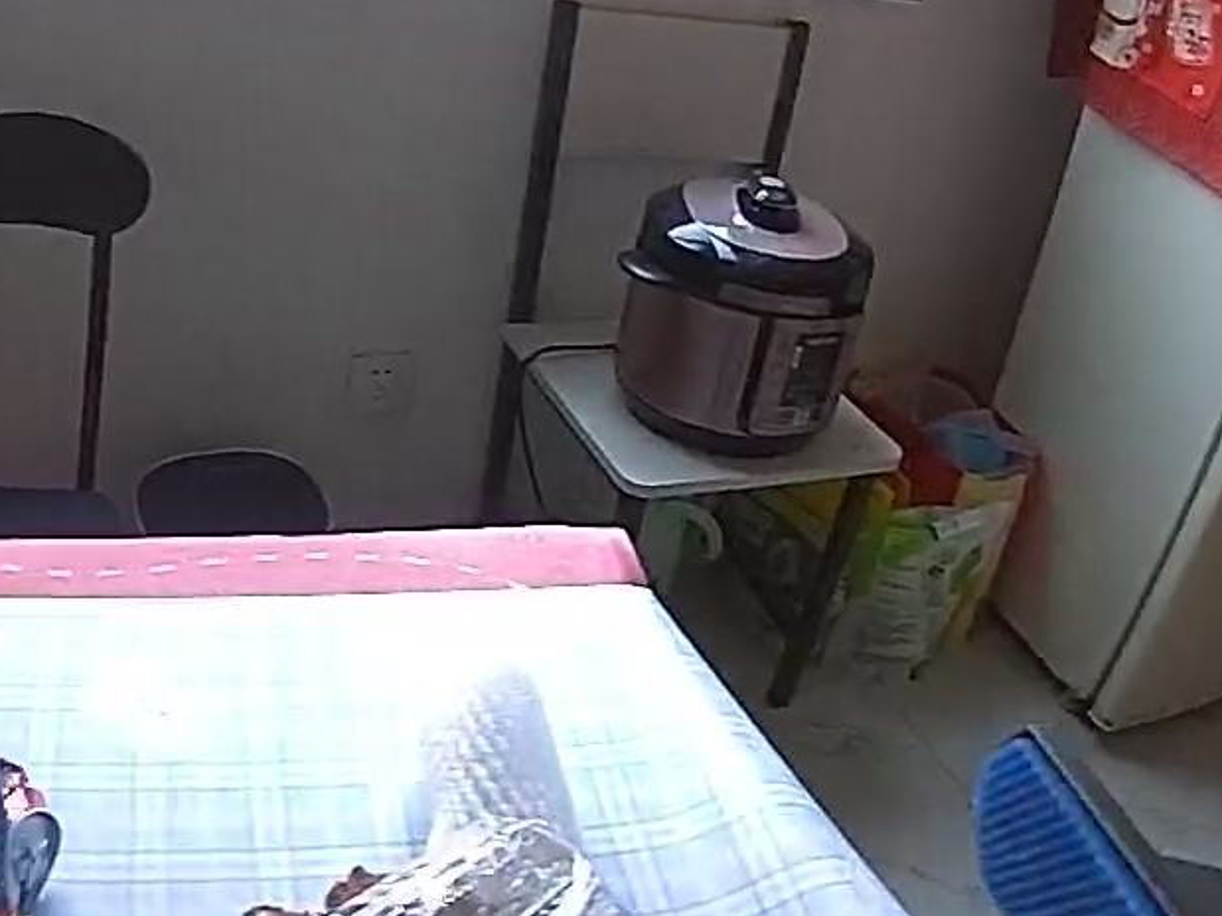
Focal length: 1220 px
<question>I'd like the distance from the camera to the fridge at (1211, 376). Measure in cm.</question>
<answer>140.0 cm</answer>
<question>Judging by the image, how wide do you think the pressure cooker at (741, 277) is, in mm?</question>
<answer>259 mm</answer>
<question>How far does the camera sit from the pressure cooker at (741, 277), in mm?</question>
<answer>1248 mm</answer>
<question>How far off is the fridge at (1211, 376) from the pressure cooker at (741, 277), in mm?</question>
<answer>703 mm</answer>
